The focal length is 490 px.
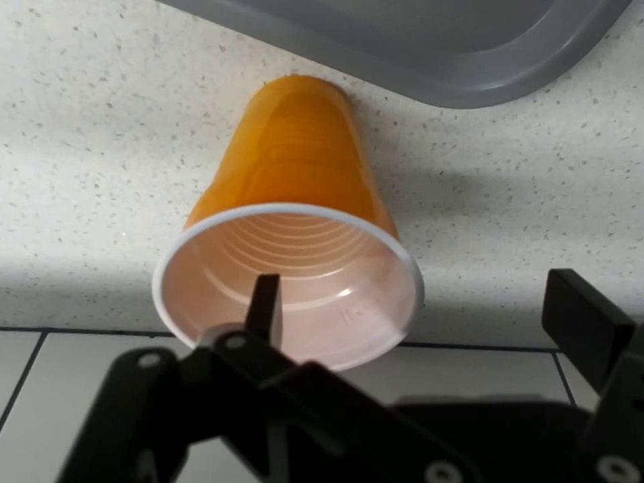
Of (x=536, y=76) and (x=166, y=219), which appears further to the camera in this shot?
(x=166, y=219)

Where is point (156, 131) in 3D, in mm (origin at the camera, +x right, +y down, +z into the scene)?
(-87, -58, 258)

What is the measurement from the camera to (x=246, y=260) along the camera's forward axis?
0.654 feet

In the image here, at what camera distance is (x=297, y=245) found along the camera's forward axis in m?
0.209

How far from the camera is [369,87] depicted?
0.789 ft

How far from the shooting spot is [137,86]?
0.788ft

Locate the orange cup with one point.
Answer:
[297,153]

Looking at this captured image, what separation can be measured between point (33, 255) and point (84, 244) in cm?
3.9

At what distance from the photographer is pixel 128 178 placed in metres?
0.280

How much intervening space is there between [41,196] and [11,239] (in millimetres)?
49

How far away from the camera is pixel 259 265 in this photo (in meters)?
0.202

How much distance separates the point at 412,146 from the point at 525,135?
2.34 inches

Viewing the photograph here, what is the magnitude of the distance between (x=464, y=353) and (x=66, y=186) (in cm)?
31.0

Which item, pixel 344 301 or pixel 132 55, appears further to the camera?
pixel 132 55

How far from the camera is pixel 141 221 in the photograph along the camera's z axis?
303 millimetres

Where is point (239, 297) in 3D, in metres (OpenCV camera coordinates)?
(-0.032, 0.022, 0.193)

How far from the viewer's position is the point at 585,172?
27.5 cm

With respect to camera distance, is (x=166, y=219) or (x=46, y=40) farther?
(x=166, y=219)
